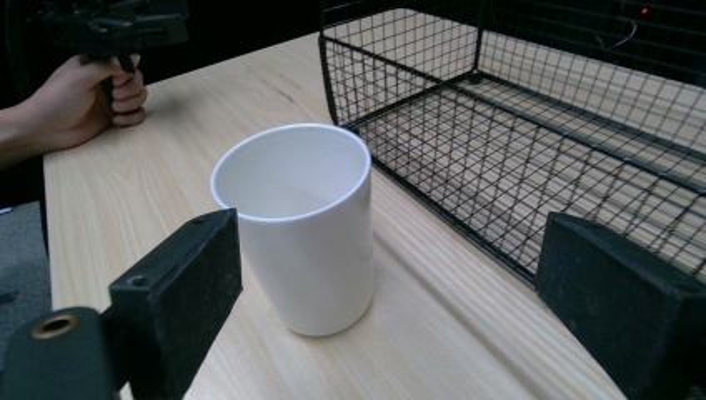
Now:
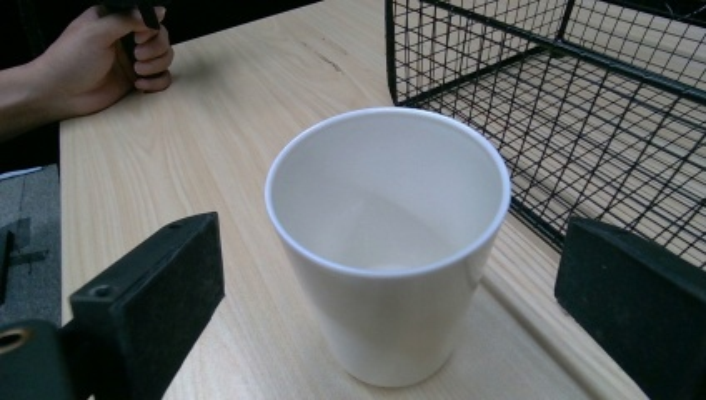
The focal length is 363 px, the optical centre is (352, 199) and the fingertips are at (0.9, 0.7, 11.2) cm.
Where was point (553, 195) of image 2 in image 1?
[456, 190]
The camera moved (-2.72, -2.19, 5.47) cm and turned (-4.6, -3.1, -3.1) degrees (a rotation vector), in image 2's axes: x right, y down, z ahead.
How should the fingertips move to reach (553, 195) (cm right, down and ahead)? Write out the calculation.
Same point in image 1: (456, 190)
Lens distortion: small
Without the rotation = (456, 190) rotated by (4.6, 3.1, 3.1) degrees = (479, 167)
Parallax in x = 479 − 553 = -74 px
Pixels from centre = 479 − 352 = 127 px
Depth = (focal length × move right − pixels from centre × move ahead) / parallax = (363 × (-2.72) − 127 × 5.47) / (-74) = (-987.36 − 694.69) / (-74) = -1682.05 / (-74) = 22.7 cm
Right of the camera = (x − centre x) × depth / focal length = (553 − 352) × 22.7 / 363 = 12.6 cm
Down from the camera = (y − centre y) × depth / focal length = (195 − 199) × 22.7 / 363 = -0.3 cm
Offset = (right, down, depth) − fingertips = (12.6, -0.3, 22.7) − (0.9, 0.7, 11.2) = (11.7, -1.0, 11.5) cm
Between the fingers? no
